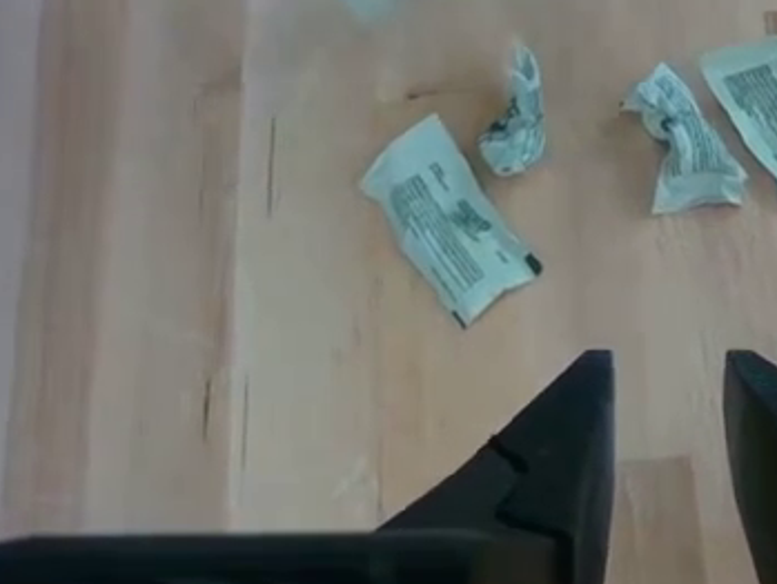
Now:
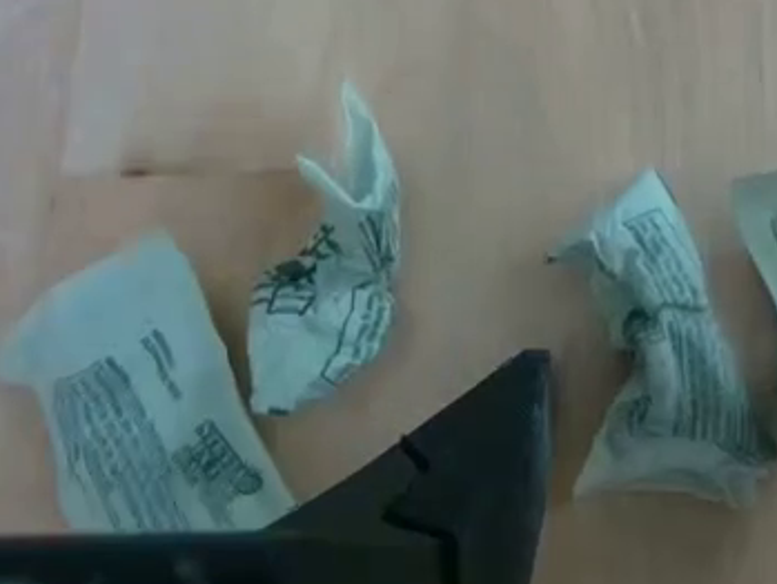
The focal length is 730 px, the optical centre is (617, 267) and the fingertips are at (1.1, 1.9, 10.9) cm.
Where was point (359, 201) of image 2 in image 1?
[528, 80]
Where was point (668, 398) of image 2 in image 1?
[688, 154]
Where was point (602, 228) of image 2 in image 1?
[644, 86]
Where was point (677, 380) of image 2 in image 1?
[691, 144]
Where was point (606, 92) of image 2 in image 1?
[637, 30]
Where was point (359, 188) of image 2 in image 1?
[527, 76]
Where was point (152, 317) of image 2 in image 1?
[432, 156]
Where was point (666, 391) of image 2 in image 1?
[686, 150]
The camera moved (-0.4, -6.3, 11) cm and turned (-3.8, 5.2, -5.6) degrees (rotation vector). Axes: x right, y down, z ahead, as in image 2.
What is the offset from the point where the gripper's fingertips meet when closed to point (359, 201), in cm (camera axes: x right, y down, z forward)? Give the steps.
In image 1: (528, 80)
Lens distortion: small
Without the rotation = (528, 80) rotated by (3.8, -5.2, 5.6) degrees = (479, 13)
Parallax in y = 13 - 201 = -188 px
Pixels from centre = 13 - 267 = -254 px
Depth = (focal length × move down - pixels from centre × move ahead) / parallax = (730 × (-6.3) - (-254) × 11) / (-188) = (-4599 - (-2794)) / (-188) = -1805 / (-188) = 9.6 cm
Right of the camera = (x - centre x) × depth / focal length = (359 - 617) × 9.6 / 730 = -3.4 cm
Down from the camera = (y - centre y) × depth / focal length = (201 - 267) × 9.6 / 730 = -0.9 cm
Offset = (right, down, depth) - fingertips = (-3.4, -0.9, 9.6) - (1.1, 1.9, 10.9) = (-4.5, -2.8, -1.3) cm
Would closing now pinch that exact spot? no
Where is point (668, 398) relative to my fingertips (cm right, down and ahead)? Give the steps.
In image 1: (688, 154)
Lens distortion: small
Without the rotation = (688, 154) rotated by (3.8, -5.2, 5.6) degrees = (635, 109)
Parallax in y = 109 - 398 = -289 px
Pixels from centre = 109 - 267 = -158 px
Depth = (focal length × move down - pixels from centre × move ahead) / parallax = (730 × (-6.3) - (-158) × 11) / (-289) = (-4599 - (-1738)) / (-289) = -2861 / (-289) = 9.9 cm
Right of the camera = (x - centre x) × depth / focal length = (668 - 617) × 9.9 / 730 = 0.7 cm
Down from the camera = (y - centre y) × depth / focal length = (398 - 267) × 9.9 / 730 = 1.8 cm
Offset = (right, down, depth) - fingertips = (0.7, 1.8, 9.9) - (1.1, 1.9, 10.9) = (-0.4, -0.1, -1.0) cm
Would closing now pinch that exact spot? yes
